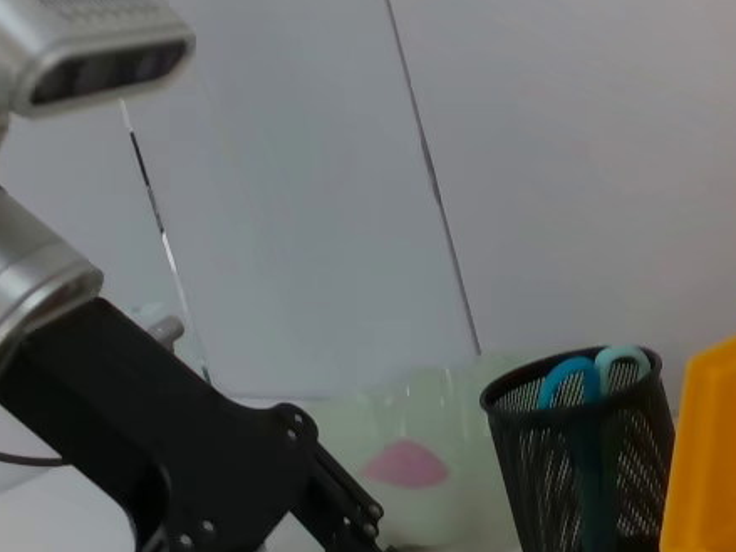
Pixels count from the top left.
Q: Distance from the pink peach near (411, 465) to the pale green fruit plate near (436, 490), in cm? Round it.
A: about 6 cm
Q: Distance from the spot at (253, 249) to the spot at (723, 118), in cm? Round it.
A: about 50 cm
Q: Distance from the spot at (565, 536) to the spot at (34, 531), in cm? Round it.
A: about 52 cm
